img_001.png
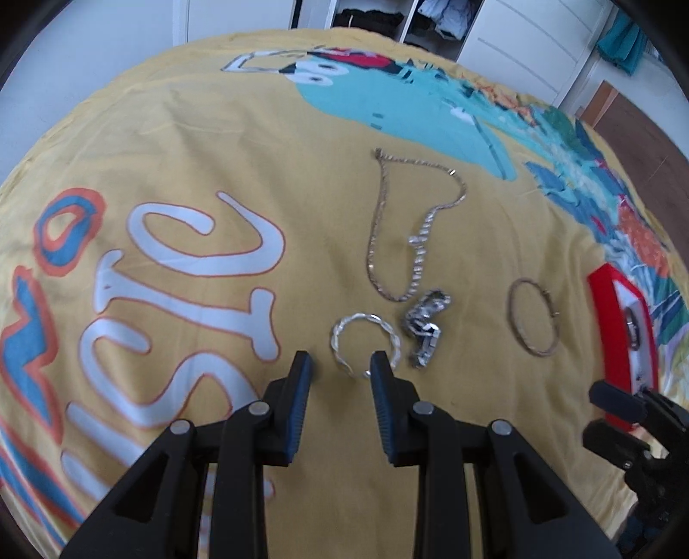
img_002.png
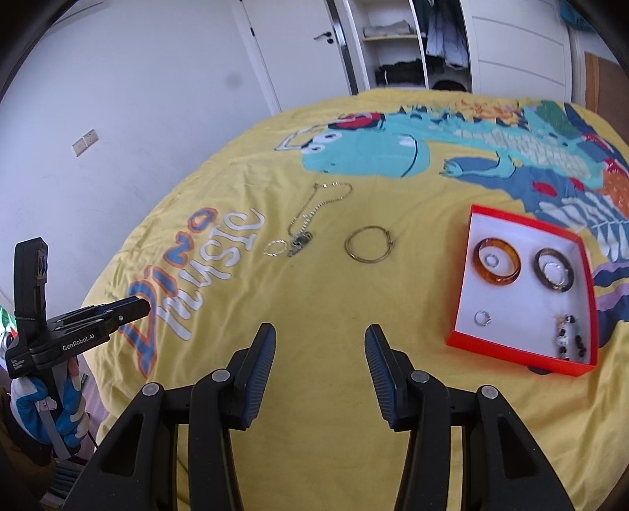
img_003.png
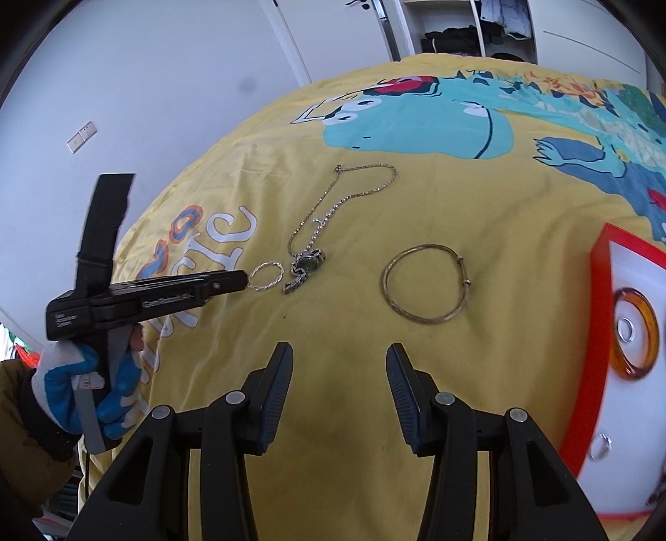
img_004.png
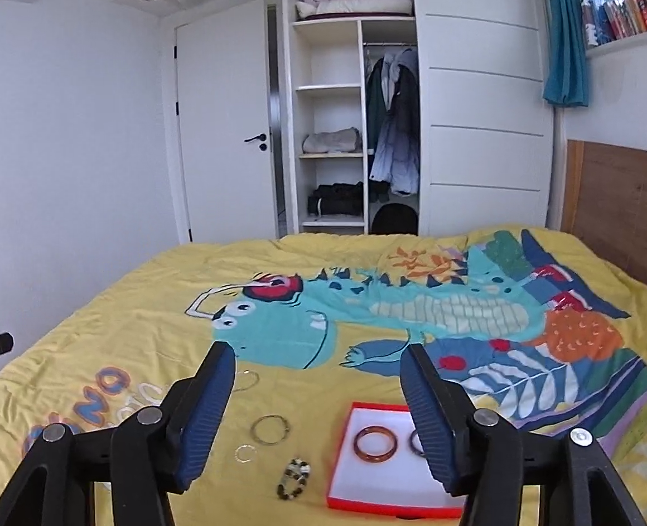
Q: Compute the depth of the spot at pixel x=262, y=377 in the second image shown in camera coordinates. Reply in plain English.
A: The estimated depth of the spot at pixel x=262, y=377 in the second image shown from the camera is 8.8 centimetres.
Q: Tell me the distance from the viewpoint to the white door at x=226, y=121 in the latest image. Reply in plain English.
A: Looking through the camera, the white door at x=226, y=121 in the latest image is about 216.5 centimetres away.
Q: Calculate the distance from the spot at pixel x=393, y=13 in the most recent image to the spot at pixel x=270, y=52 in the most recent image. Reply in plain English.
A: From the spot at pixel x=393, y=13 in the most recent image to the spot at pixel x=270, y=52 in the most recent image it is 89.1 centimetres.
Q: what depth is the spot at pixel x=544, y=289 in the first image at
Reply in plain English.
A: The z-distance from the camera to the spot at pixel x=544, y=289 in the first image is 19.2 centimetres.
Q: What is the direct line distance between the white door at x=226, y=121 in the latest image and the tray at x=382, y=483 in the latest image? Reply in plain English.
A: The direct distance between the white door at x=226, y=121 in the latest image and the tray at x=382, y=483 in the latest image works out to 229.3 centimetres.
